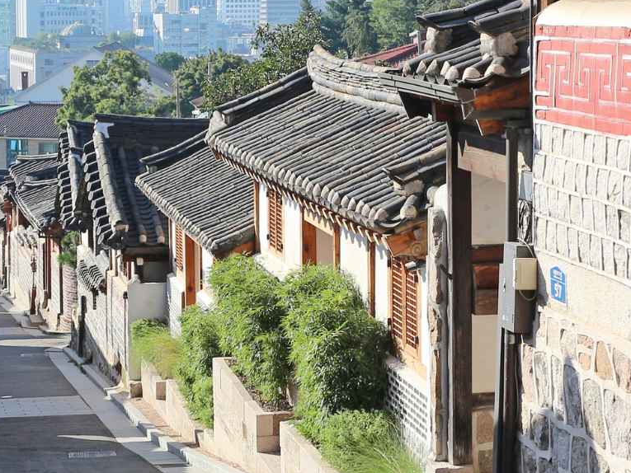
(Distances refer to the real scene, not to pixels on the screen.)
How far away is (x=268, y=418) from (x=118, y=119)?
18597 mm

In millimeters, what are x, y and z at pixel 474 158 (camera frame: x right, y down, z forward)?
(1334, -659, 12075)

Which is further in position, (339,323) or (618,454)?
(339,323)

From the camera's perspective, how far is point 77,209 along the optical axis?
37909 millimetres

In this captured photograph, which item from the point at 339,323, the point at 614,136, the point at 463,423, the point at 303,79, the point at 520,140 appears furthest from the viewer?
the point at 303,79

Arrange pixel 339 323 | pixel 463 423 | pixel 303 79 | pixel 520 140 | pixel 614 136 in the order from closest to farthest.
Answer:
pixel 614 136, pixel 520 140, pixel 463 423, pixel 339 323, pixel 303 79

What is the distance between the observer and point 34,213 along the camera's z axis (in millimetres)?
45992

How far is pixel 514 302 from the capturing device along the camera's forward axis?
1049 centimetres

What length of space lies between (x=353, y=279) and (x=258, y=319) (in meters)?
2.08

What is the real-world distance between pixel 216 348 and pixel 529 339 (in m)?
12.7

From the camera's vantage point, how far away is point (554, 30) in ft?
31.9

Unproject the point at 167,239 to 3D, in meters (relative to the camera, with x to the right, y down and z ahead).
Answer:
(-3.16, 0.06, 30.38)

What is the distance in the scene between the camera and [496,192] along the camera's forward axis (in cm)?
1335

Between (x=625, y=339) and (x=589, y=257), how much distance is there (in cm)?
72

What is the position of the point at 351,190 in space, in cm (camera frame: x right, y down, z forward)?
(39, -50, 1567)

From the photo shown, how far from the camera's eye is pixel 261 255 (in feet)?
72.7

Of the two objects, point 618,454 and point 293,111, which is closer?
point 618,454

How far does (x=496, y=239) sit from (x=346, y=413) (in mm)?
3431

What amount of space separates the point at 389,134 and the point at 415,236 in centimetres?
367

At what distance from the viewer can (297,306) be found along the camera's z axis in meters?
18.1

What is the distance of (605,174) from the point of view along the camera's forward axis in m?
9.10

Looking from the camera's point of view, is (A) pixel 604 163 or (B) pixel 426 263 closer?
(A) pixel 604 163

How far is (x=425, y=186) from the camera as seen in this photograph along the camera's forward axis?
13970mm
